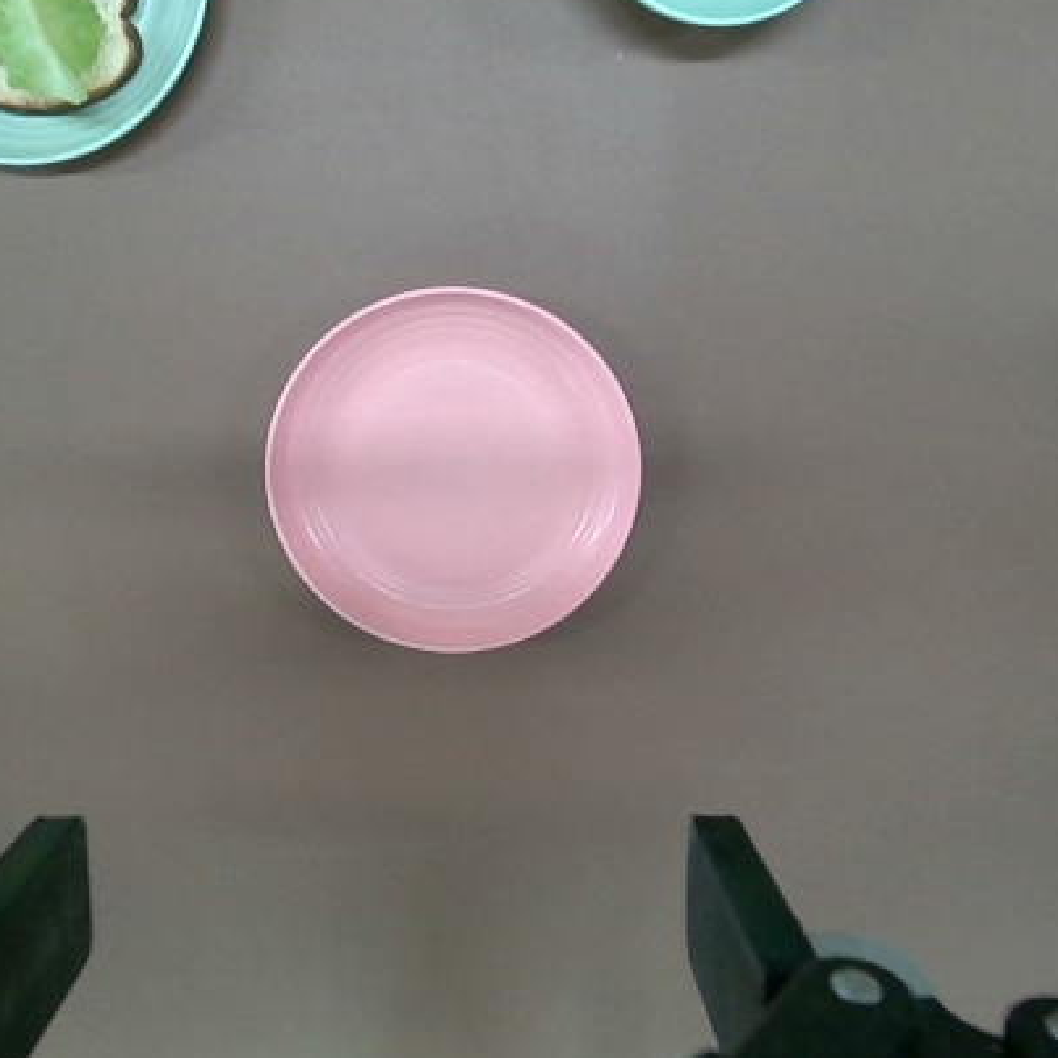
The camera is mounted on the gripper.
The range from the camera to the pink plate is 22.0 inches.
Measured across, the pink plate comes to 7.8 inches.
